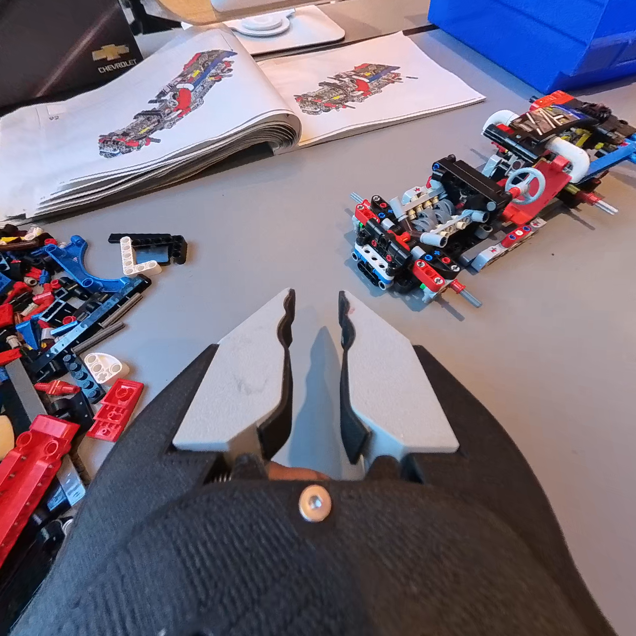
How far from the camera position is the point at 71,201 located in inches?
8.73

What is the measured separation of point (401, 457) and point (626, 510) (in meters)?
0.172

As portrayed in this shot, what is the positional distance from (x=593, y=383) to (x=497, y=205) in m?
0.127

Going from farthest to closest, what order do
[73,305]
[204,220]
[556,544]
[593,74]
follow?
[593,74]
[204,220]
[73,305]
[556,544]

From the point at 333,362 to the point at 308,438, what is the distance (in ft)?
0.155

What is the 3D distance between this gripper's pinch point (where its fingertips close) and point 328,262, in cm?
6.5

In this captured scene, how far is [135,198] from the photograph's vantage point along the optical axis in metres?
0.241

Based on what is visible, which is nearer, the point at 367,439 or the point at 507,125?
the point at 367,439

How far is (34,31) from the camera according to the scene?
28.3cm

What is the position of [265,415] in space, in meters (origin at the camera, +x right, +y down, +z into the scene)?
(-0.014, 0.026, 0.070)

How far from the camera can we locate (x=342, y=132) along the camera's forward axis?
0.926ft

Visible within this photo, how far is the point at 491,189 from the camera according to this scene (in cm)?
17.3

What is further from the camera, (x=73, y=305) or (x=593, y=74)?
(x=593, y=74)

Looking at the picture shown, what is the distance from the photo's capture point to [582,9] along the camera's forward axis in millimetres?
271

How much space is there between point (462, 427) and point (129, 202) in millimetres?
298

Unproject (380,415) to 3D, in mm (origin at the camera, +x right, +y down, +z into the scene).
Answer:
(16, 26, 71)

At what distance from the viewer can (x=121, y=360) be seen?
0.564 feet

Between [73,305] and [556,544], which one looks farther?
[73,305]

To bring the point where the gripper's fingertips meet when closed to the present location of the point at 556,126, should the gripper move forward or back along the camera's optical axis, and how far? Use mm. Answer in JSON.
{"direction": "forward", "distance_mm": 21}

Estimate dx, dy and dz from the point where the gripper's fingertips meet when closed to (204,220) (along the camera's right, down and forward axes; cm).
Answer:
(-9.7, -6.9, 7.7)

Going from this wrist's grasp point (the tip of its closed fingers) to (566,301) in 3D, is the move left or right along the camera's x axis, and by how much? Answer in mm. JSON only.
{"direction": "right", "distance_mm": 182}

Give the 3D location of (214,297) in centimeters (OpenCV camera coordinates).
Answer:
(-7.5, -1.5, 19.4)

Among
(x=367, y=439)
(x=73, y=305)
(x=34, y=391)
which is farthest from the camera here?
(x=73, y=305)

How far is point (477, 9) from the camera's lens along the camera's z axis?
361 mm

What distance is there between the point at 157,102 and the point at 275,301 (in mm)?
304

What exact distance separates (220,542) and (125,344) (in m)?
0.174

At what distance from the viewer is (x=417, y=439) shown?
65mm
